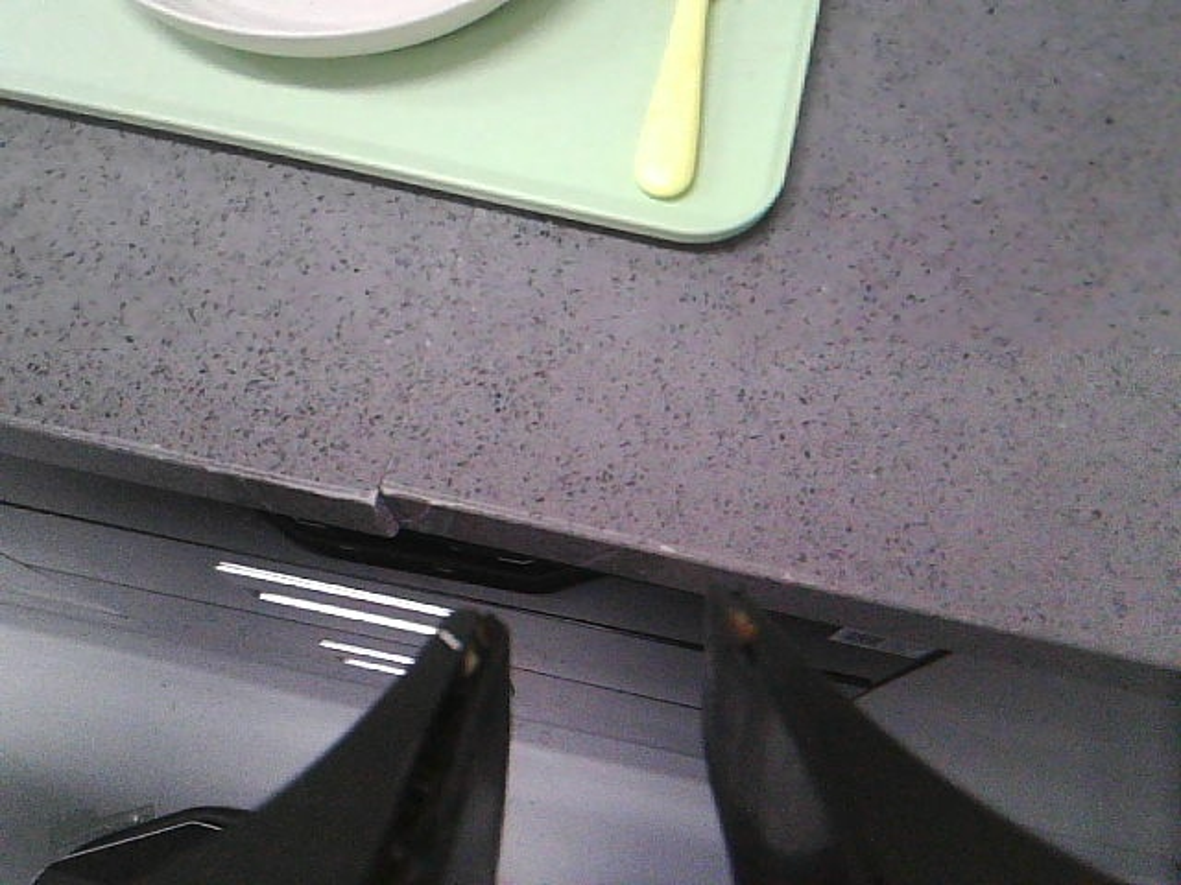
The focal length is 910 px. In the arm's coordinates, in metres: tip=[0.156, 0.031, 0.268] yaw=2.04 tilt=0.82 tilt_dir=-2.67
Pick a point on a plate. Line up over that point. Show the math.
Plate: at (309, 28)
Going straight down, the gripper lands at: (613, 852)
Offset right in the picture ~ -0.115 m
Offset up in the picture ~ 0.288 m
Picture right, in the arm's axes = (cos(yaw), sin(yaw)) = (cos(2.04), sin(2.04)) = (-0.452, 0.892)
Picture up, in the arm's axes = (-sin(yaw), cos(yaw)) = (-0.892, -0.452)
Move = offset right * picture right + offset up * picture up = -0.115 * (-0.452, 0.892) + 0.288 * (-0.892, -0.452) = (-0.205, -0.233) m
Goal = tip + move = (0.156, 0.031) + (-0.205, -0.233) = (-0.049, -0.202) m
Length of the move = sqrt((-0.205)**2 + (-0.233)**2) = 0.310 m
Lined up to begin with (within 0.02 m)? 0.310 >= 0.02, so no
